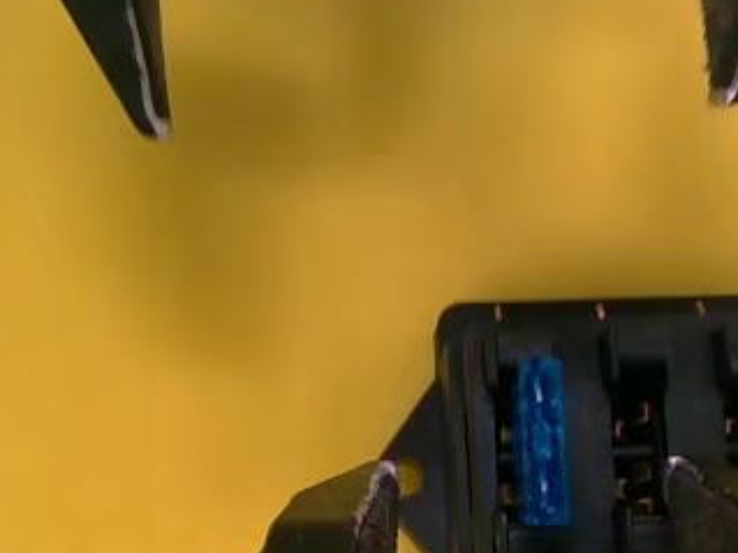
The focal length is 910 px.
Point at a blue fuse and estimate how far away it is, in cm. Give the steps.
Location: (537, 373)
Edges: (536, 357), (545, 525)
Size in the image = √((545 − 536)² + (525 − 357)²) = 168 px
Physical size ≈ 2.2 cm
Depth = focal length × physical size / size in the image = 910 × 2.2 / 168 = 11.9 cm
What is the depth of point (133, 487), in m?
0.14
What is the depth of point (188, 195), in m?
0.14
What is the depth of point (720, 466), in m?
0.10
